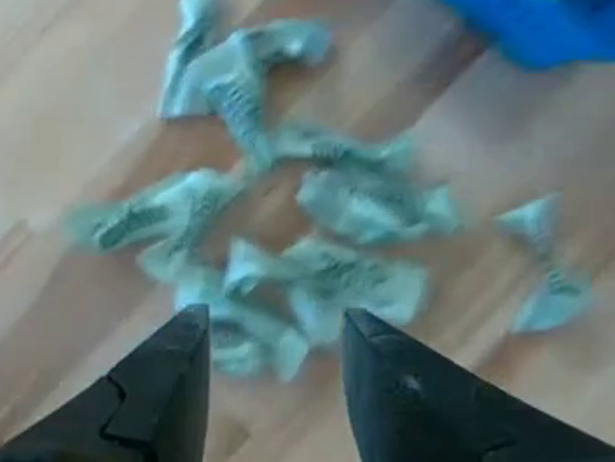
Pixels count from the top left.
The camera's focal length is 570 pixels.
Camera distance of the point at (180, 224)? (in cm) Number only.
23.8
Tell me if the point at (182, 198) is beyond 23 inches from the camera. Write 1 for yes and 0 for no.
0
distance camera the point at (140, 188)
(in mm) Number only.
245
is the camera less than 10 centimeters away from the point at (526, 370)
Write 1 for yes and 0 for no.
0
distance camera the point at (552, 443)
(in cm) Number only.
6.3
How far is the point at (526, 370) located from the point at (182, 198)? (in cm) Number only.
15.9
